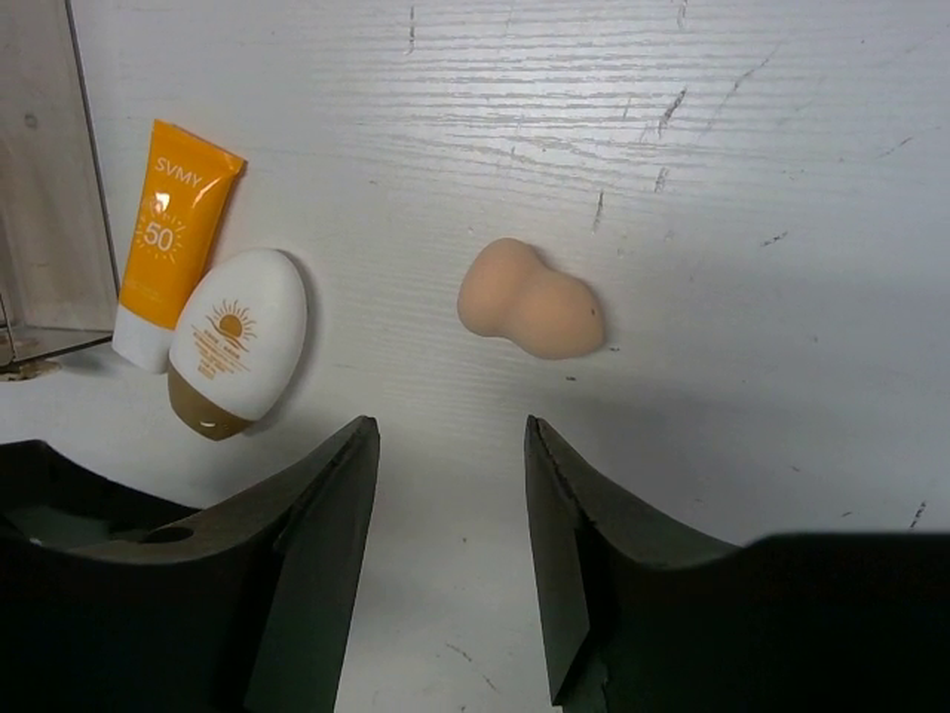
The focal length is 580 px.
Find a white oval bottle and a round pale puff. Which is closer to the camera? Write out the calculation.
White oval bottle: at (242, 323), depth ≈ 26.0 cm
Round pale puff: at (520, 300), depth ≈ 21.0 cm
Compare the depths: 21.0 < 26.0
Closer to the camera: round pale puff
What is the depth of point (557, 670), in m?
0.095
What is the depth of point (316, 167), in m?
0.254
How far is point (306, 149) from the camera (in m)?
0.253
